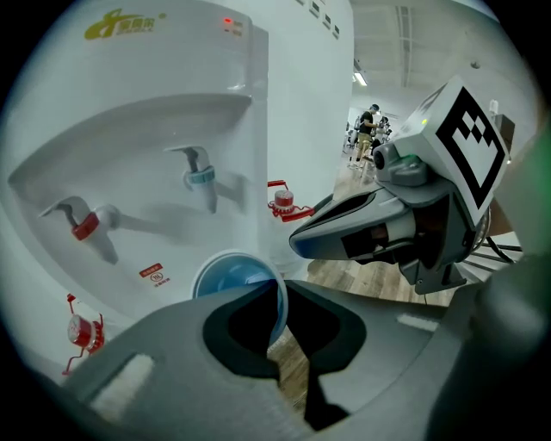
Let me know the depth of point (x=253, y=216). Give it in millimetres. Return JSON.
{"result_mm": 214}
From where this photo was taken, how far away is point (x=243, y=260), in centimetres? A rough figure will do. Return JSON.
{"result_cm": 11}
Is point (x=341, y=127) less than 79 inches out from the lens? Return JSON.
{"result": true}
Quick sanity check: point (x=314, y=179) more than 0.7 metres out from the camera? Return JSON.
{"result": true}
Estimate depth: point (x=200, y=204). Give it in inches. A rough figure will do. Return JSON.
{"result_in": 6}
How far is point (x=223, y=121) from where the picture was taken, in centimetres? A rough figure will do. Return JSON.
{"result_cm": 11}
